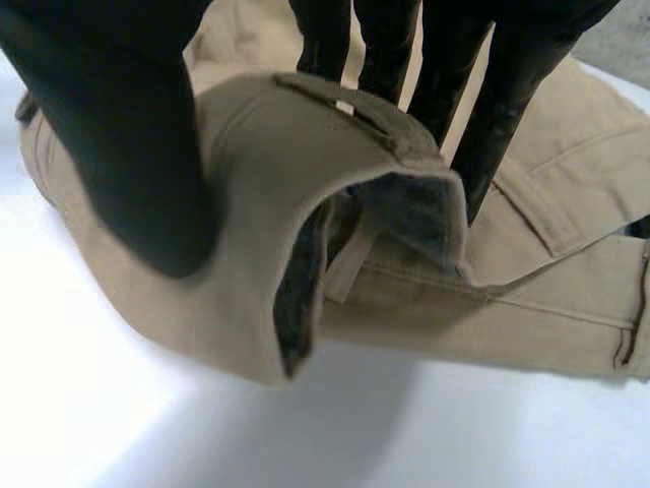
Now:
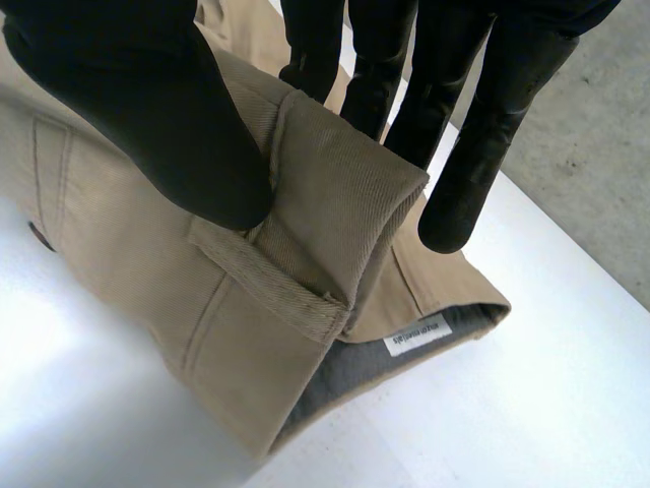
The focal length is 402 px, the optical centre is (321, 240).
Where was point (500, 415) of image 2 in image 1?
out of view
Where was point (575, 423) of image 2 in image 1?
out of view
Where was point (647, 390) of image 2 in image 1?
out of view
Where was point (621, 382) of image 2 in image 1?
out of view
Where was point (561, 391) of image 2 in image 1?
out of view
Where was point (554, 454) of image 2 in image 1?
out of view
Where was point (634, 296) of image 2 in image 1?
out of view
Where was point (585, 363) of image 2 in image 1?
out of view
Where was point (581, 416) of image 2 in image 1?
out of view
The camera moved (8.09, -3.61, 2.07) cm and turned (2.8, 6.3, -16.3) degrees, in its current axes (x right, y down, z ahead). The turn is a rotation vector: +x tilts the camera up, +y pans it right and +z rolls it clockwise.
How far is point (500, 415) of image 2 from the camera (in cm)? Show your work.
Match in image 1: out of view, so can't triangulate
Depth ≈ 27.7 cm
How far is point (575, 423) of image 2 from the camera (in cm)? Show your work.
Match in image 1: out of view, so can't triangulate
Depth ≈ 31.4 cm
